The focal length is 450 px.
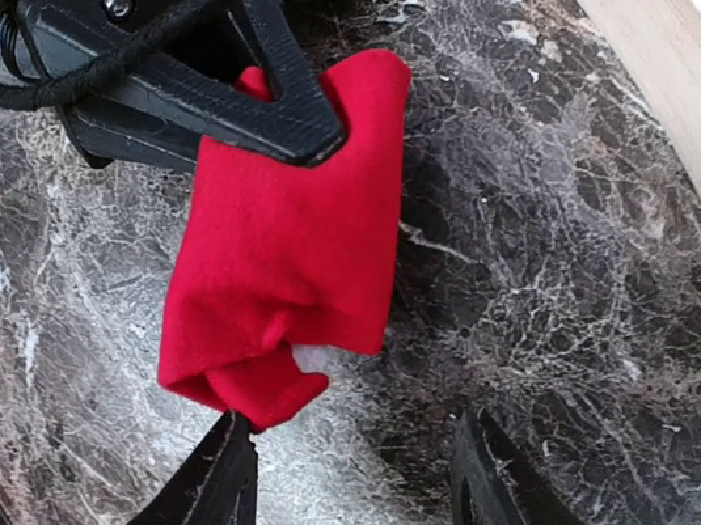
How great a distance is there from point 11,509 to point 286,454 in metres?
0.159

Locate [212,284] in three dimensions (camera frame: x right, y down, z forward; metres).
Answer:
(-0.027, 0.004, 0.084)

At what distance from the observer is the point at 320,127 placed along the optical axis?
96mm

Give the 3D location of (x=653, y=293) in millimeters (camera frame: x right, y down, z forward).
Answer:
(107, 12, 135)

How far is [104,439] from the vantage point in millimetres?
155

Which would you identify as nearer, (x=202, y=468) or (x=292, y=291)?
(x=202, y=468)

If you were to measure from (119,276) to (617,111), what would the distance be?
0.208 m

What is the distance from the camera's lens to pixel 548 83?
153mm

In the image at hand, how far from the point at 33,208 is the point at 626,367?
26.1cm

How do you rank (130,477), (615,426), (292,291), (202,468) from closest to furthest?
(202,468), (292,291), (615,426), (130,477)

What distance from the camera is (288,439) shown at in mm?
146

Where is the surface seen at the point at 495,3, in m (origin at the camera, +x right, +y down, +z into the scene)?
(0.062, -0.110, 0.162)

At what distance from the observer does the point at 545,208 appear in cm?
14.6

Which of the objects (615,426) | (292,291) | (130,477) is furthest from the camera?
(130,477)

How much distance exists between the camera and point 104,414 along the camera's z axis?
157 millimetres

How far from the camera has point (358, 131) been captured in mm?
99

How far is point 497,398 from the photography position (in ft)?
0.452

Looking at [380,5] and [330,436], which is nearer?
[330,436]

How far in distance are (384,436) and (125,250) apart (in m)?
0.123

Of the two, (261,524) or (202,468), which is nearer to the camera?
(202,468)

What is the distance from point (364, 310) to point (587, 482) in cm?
10.5

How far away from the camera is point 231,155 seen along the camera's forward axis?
0.094 meters

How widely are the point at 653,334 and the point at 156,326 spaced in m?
0.182
